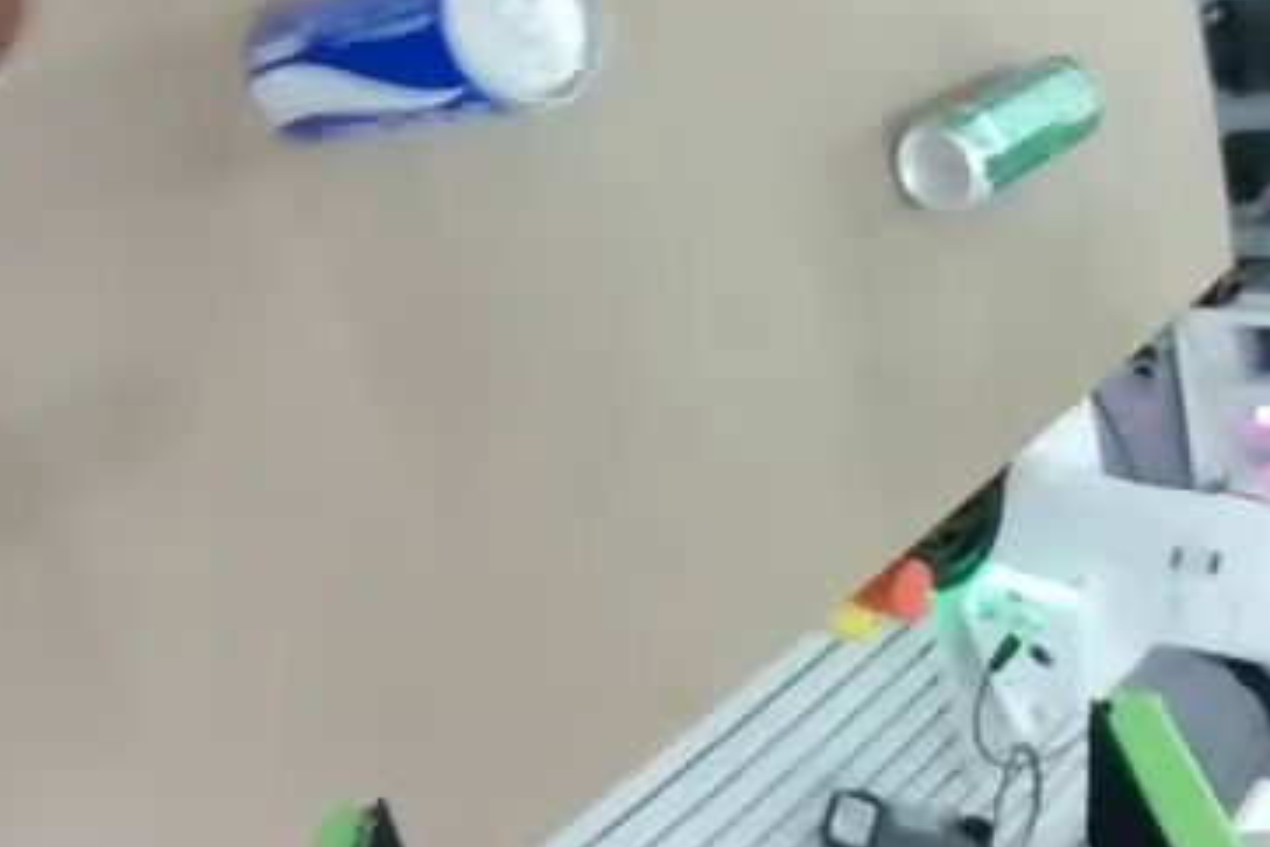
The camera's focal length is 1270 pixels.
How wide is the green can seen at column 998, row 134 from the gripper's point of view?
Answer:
1.9 inches.
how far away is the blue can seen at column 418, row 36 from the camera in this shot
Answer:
12.6 inches.
